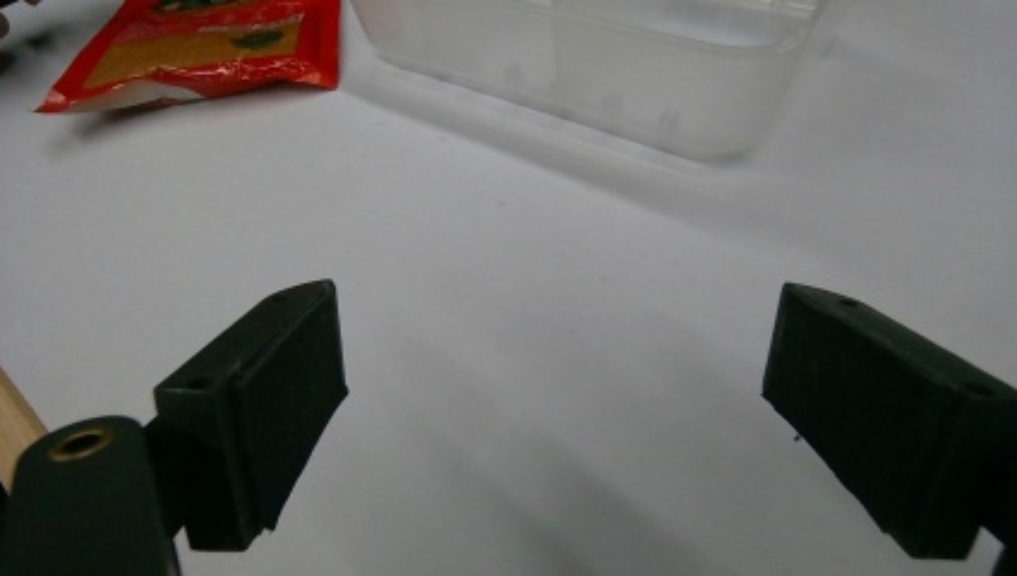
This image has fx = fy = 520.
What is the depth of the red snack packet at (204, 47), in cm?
29.7
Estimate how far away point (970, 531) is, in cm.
6.6
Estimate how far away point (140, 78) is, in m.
0.268
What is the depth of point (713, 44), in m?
0.164
